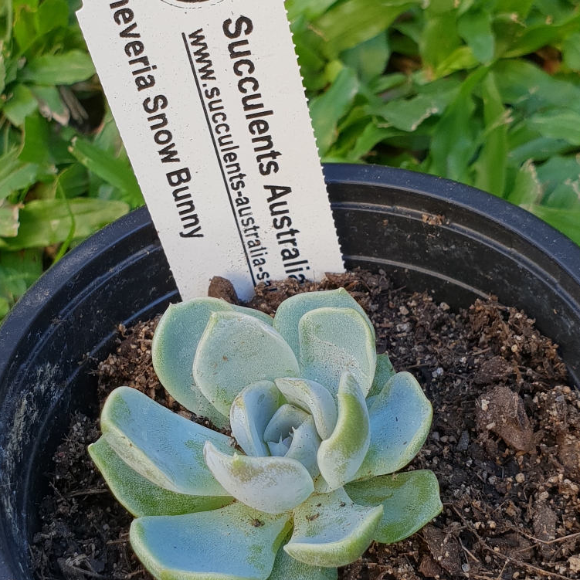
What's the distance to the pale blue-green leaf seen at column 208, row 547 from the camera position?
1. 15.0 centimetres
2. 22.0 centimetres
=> 1. 15.0 centimetres
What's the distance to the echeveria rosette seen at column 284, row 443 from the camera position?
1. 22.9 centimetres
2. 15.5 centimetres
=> 2. 15.5 centimetres
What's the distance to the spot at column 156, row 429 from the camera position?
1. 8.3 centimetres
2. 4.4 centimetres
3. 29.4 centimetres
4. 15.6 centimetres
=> 4. 15.6 centimetres
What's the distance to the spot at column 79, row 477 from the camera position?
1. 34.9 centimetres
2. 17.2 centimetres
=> 2. 17.2 centimetres
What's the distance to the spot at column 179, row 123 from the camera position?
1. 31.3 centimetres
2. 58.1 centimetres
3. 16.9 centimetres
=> 3. 16.9 centimetres
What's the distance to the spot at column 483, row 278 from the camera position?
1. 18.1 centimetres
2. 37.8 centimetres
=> 1. 18.1 centimetres
